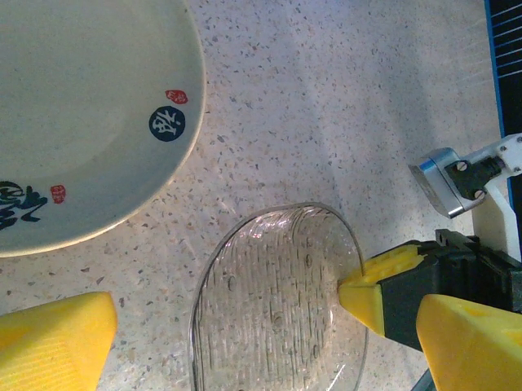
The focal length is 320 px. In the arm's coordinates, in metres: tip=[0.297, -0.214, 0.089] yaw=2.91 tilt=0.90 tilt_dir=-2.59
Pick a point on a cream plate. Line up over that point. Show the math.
Cream plate: at (81, 122)
Where the gripper would land: (158, 280)
Gap right in the picture ≈ -0.037 m
Gap up in the picture ≈ 0.069 m
Picture right, in the arm's axes = (cos(yaw), sin(yaw)) = (cos(2.91), sin(2.91)) = (-0.973, 0.230)
Picture up, in the arm's axes = (-sin(yaw), cos(yaw)) = (-0.230, -0.973)
Move = gap right × picture right + gap up × picture up = -0.037 × (-0.973, 0.230) + 0.069 × (-0.230, -0.973) = (0.020, -0.076) m
Target = tip + move = (0.297, -0.214) + (0.020, -0.076) = (0.317, -0.290) m
Length of the move = √(0.020² + (-0.076)²) = 0.079 m
Lined up already (within 0.02 m)? 0.079 ≥ 0.02, so no
